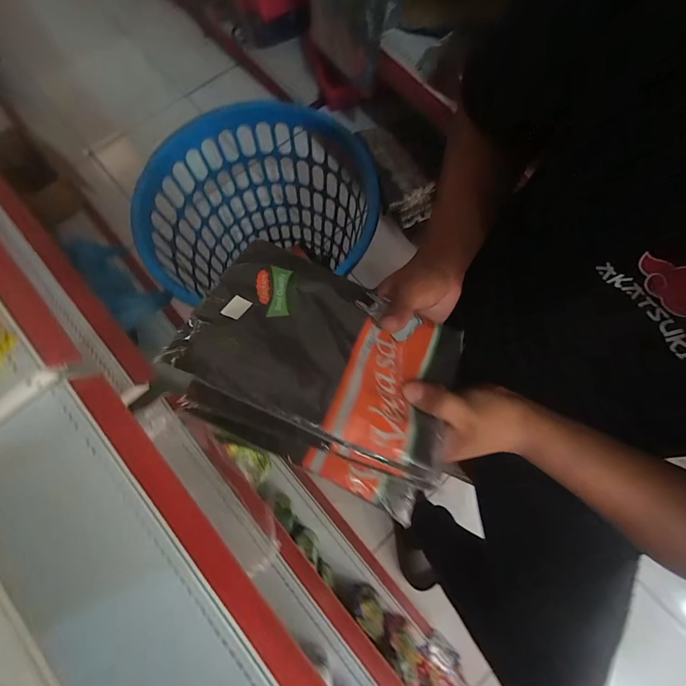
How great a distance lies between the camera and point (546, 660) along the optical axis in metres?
0.533

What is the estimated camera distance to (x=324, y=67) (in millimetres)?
1081

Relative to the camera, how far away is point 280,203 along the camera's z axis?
2.972 feet

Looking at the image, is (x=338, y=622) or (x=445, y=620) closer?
(x=338, y=622)

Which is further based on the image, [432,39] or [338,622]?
[432,39]

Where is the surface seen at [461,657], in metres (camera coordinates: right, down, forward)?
(0.273, 0.728, 0.809)

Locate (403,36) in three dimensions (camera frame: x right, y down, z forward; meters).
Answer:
(0.141, -0.715, 0.814)

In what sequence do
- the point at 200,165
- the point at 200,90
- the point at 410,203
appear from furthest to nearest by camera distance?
the point at 200,90 > the point at 410,203 > the point at 200,165

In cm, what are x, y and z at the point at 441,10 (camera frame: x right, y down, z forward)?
(23.1, -78.1, 82.1)

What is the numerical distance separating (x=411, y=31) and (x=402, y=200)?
14.98 inches

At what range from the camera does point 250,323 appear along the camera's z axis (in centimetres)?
28.3

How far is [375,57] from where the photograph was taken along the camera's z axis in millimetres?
850

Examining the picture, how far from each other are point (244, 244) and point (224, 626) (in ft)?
2.755

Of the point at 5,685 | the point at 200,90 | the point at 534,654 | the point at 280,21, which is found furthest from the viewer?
the point at 200,90

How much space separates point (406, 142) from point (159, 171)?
850 mm

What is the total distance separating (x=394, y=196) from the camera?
1.042 metres

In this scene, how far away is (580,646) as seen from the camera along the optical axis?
1.742 feet

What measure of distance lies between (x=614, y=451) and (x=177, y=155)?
0.801 metres

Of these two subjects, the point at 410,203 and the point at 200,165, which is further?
the point at 410,203

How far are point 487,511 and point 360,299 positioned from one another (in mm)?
633

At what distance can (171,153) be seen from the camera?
648 mm

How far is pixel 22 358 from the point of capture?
38.8 cm

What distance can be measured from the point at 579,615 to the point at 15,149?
5.304ft
